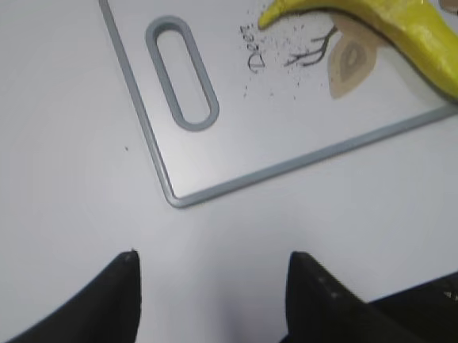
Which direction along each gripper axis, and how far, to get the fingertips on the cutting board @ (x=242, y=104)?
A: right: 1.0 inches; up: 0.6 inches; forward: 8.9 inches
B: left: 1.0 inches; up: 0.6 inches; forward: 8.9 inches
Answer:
A
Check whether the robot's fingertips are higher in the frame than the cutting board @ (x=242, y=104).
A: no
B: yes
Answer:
A
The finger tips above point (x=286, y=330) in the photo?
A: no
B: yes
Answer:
B
